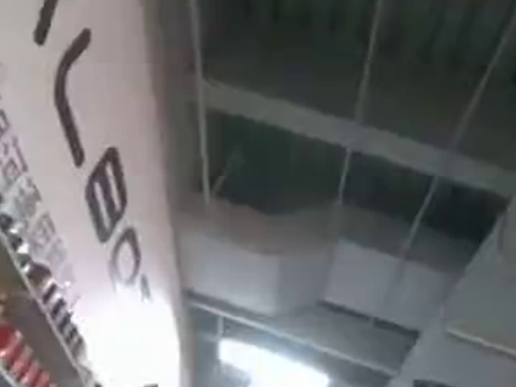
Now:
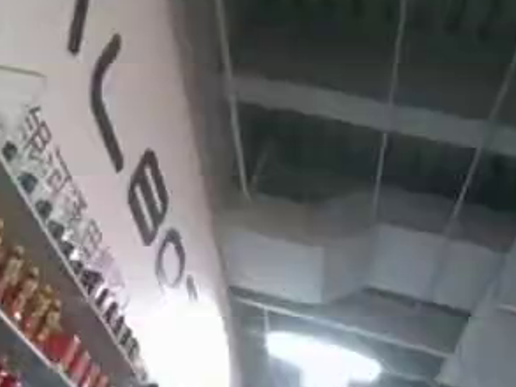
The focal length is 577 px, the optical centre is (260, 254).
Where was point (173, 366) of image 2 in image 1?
[120, 367]
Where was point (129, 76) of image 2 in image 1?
[96, 72]
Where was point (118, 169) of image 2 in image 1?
[78, 164]
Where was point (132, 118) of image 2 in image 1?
[96, 114]
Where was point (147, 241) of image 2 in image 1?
[102, 239]
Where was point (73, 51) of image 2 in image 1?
[38, 43]
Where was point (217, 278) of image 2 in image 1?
[172, 281]
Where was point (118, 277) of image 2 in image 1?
[69, 273]
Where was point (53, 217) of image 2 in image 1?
[3, 209]
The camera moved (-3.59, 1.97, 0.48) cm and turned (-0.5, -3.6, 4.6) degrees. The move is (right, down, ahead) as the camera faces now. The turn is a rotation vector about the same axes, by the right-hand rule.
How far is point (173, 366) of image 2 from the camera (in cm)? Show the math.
Match in image 1: (120, 367)
Lens distortion: small
Corrected for the turn = (120, 367) rotated by (0.5, 3.6, -4.6) degrees = (167, 370)
Shift in x = 167 - 173 = -6 px, too small to triangulate
Depth ≈ 331.9 cm
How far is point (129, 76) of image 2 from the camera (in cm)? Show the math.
Match in image 1: (96, 72)
Lens distortion: small
Corrected for the turn = (96, 72) rotated by (0.5, 3.6, -4.6) degrees = (120, 82)
Shift in x = 120 - 129 = -9 px, too small to triangulate
Depth ≈ 217.0 cm
